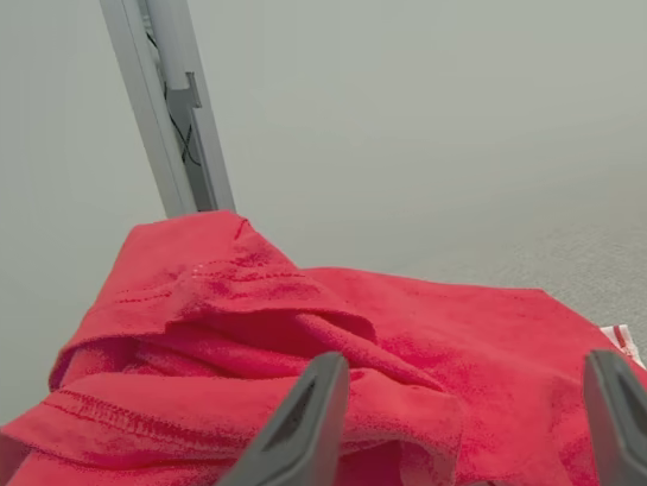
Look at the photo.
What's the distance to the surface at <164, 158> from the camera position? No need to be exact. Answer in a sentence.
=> From the viewpoint of this photo, the surface at <164, 158> is 653 mm away.
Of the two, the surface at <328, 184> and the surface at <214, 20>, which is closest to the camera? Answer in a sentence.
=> Comparing how far the surface at <328, 184> and the surface at <214, 20> are from the camera, the nearer is the surface at <214, 20>.
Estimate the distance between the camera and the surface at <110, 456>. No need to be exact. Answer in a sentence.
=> The distance from the camera to the surface at <110, 456> is 138 mm.
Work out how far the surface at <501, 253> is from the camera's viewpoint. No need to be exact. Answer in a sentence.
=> From the lens, the surface at <501, 253> is about 400 mm away.
